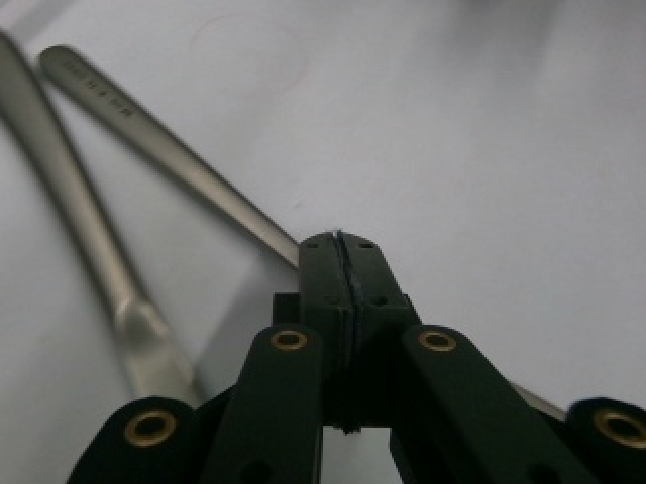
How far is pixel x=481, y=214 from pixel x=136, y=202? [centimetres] 10.2 centimetres
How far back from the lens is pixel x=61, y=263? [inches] 4.2 inches
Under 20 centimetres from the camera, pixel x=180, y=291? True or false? True
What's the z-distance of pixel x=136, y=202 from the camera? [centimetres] 11.8 centimetres
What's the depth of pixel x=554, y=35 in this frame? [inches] 7.2 inches
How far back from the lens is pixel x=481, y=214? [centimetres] 13.9 centimetres
